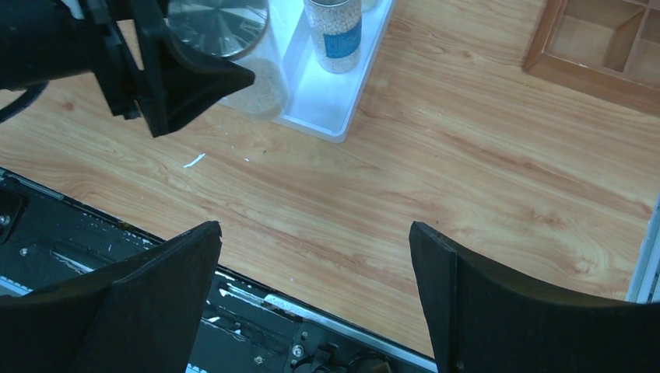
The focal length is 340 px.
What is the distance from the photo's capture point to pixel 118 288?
78 mm

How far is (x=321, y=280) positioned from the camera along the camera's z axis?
41.0 centimetres

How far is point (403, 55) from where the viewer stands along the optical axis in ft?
1.423

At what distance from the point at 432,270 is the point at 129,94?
0.193 m

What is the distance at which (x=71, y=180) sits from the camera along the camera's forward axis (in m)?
0.457

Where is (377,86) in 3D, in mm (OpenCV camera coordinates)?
(65, -127, 432)

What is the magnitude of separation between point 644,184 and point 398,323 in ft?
1.090

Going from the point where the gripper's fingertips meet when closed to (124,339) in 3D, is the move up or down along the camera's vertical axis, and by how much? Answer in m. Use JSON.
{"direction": "down", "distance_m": 0.018}

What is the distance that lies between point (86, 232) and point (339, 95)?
38.6 centimetres

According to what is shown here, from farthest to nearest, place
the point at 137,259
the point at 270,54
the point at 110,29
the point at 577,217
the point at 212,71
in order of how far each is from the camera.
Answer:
the point at 577,217 → the point at 270,54 → the point at 212,71 → the point at 110,29 → the point at 137,259

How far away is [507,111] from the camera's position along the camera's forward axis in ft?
1.355

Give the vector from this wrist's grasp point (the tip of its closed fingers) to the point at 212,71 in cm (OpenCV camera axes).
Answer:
(-6.4, -8.9, 5.5)

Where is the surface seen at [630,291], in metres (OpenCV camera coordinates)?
(0.346, 0.121, 0.377)

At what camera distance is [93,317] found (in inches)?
2.73

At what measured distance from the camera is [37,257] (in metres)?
0.444

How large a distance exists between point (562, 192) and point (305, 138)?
319mm

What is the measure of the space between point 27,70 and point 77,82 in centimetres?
38.7

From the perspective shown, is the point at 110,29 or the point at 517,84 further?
the point at 517,84

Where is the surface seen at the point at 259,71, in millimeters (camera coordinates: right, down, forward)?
(-51, -86, 253)

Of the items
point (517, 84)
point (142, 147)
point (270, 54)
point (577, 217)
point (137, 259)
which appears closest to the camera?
point (137, 259)

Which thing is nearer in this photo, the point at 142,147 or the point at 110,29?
the point at 110,29

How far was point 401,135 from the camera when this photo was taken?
422 millimetres

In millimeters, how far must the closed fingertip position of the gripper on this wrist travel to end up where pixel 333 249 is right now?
271

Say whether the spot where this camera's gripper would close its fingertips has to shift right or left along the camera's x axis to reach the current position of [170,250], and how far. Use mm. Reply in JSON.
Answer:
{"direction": "left", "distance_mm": 43}

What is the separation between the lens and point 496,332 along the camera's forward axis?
2.90 inches

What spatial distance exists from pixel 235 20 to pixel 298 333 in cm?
34.2

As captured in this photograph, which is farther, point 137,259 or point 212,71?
point 212,71
